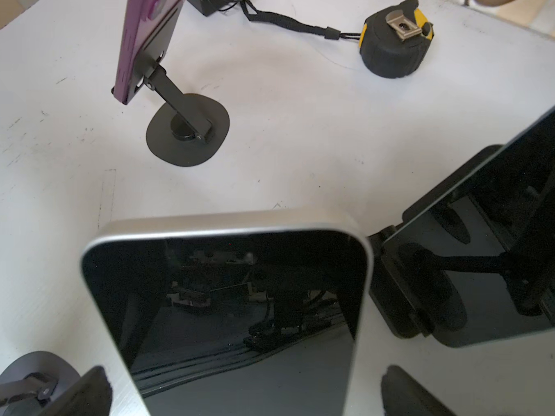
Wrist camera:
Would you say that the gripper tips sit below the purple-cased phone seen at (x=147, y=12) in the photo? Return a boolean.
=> true
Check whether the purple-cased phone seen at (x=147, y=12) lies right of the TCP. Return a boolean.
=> false
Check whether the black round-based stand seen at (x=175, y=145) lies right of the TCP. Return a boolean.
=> false
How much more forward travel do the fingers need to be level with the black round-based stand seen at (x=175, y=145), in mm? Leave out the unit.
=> 220
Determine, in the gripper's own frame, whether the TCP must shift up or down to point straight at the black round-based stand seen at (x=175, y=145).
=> up
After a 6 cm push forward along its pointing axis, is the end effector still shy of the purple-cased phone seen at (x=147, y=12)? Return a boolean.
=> true
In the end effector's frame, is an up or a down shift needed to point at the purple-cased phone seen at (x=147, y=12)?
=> up
